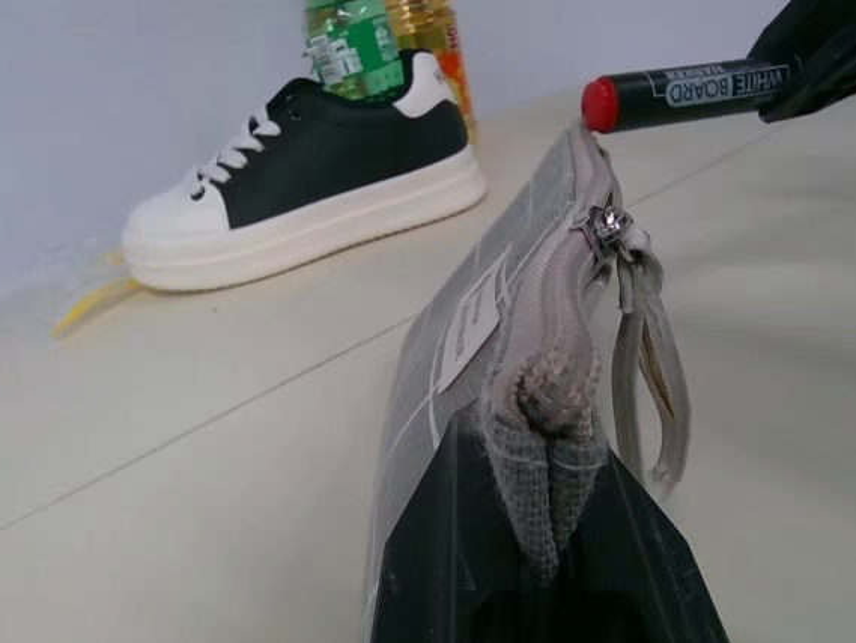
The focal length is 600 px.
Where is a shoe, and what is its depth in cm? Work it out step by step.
Position in the image: (325, 173)
Edges: (126, 229), (461, 118)
Apparent size = sqrt((461 - 126)**2 + (229 - 118)**2) = 353 px
True size ~ 24.6 cm
Depth = focal length * true size / apparent size = 600 * 24.6 / 353 = 41.8 cm
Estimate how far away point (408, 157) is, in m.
0.411
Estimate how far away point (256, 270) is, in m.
0.398
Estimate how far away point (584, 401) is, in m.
0.065
